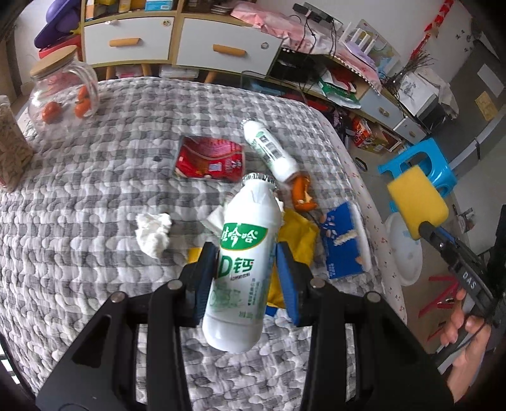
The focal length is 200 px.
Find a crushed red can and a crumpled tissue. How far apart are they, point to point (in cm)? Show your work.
Crushed red can: at (209, 156), depth ≈ 22.7 cm
Crumpled tissue: at (153, 232), depth ≈ 17.1 cm
Difference in the image plane ≈ 9.4 cm
Depth difference = 22.7 - 17.1 = 5.6 cm
Distance = √(difference in the image plane² + depth difference²) = √(9.4² + 5.6²) = 10.9 cm
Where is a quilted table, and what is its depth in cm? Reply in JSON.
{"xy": [95, 196], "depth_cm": 18.0}
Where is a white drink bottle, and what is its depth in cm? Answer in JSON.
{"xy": [243, 253], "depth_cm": 10.3}
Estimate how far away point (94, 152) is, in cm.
20.3
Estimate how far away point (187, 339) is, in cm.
14.8
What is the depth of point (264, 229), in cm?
11.0
